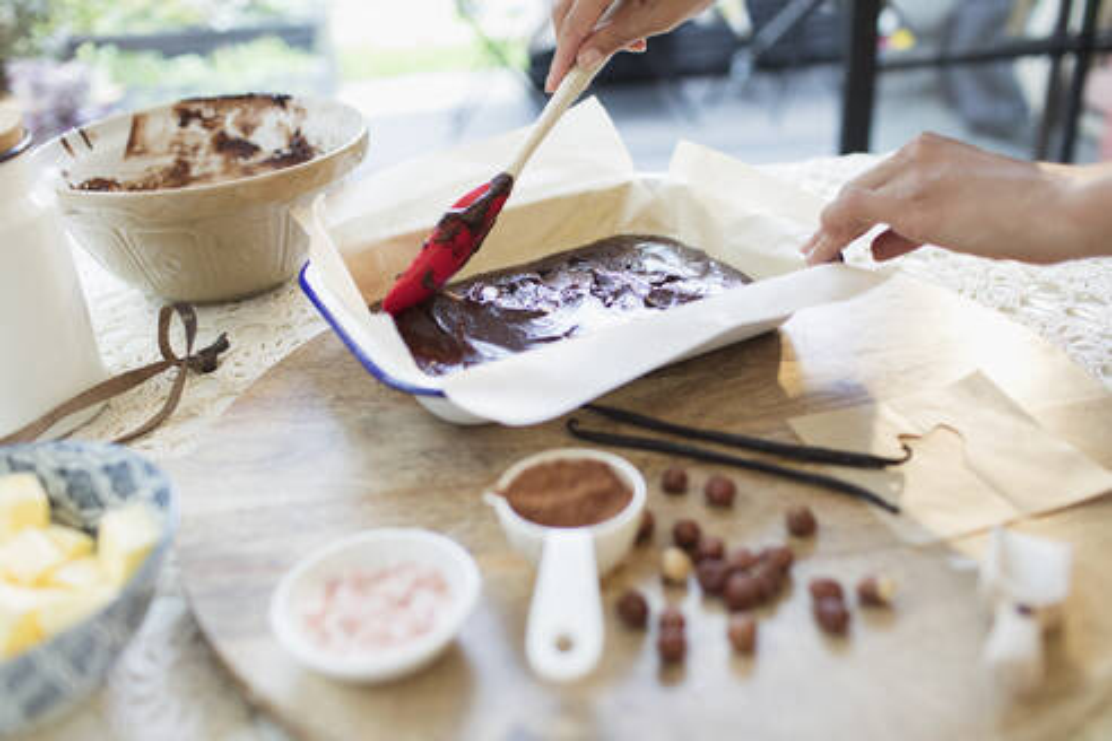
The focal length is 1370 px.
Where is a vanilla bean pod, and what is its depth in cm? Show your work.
Pixel: (728, 461)
Edges: (568, 425), (898, 507)
Size in the image = √((898 - 568)² + (507 - 425)²) = 340 px
Real size ≈ 16.3 cm
Depth = focal length × real size / size in the image = 1370 × 16.3 / 340 = 65.7 cm
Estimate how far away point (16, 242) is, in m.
0.699
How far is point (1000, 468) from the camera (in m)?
0.644
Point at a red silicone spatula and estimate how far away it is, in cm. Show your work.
Pixel: (478, 211)
Edges: (394, 315), (595, 66)
Size in the image = √((595 - 394)² + (315 - 66)²) = 320 px
Real size ≈ 18.5 cm
Depth = focal length × real size / size in the image = 1370 × 18.5 / 320 = 79.2 cm
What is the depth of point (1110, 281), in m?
0.838
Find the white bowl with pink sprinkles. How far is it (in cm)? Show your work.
Pixel: (376, 604)
Edges: (274, 631), (478, 574)
Size in the image = √((478 - 274)² + (631 - 574)²) = 212 px
Real size ≈ 8.8 cm
Depth = focal length × real size / size in the image = 1370 × 8.8 / 212 = 56.9 cm
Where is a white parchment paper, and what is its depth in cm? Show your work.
Pixel: (559, 222)
Edges: (315, 263), (880, 276)
Size in the image = √((880 - 315)² + (276 - 263)²) = 565 px
Real size ≈ 35.0 cm
Depth = focal length × real size / size in the image = 1370 × 35.0 / 565 = 84.9 cm
